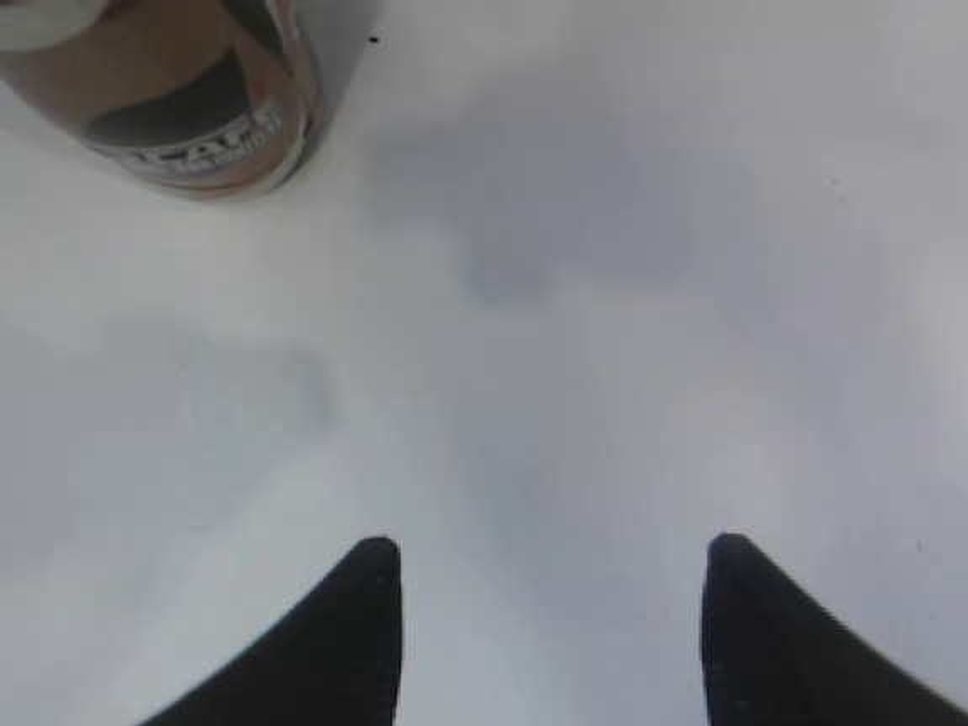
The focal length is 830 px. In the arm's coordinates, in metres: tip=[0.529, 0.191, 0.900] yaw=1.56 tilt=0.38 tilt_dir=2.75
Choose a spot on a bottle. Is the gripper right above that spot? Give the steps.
Bottle: at (192, 91)
Where the gripper would land: (487, 477)
Offset right in the image ≈ -0.060 m
Offset up in the image ≈ 0.081 m
Image right, in the arm's axes = (cos(yaw), sin(yaw)) = (cos(1.56), sin(1.56)) = (0.011, 1.000)
Image up, in the arm's axes = (-sin(yaw), cos(yaw)) = (-1.000, 0.011)
Move = offset right · image right + offset up · image up = -0.060 · (0.011, 1.000) + 0.081 · (-1.000, 0.011) = (-0.082, -0.059) m
Goal = tip + move = (0.529, 0.191) + (-0.082, -0.059) = (0.447, 0.132) m
Length of the move = √((-0.082)² + (-0.059)²) = 0.101 m
Lined up (within 0.02 m)? 0.101 ≥ 0.02, so no
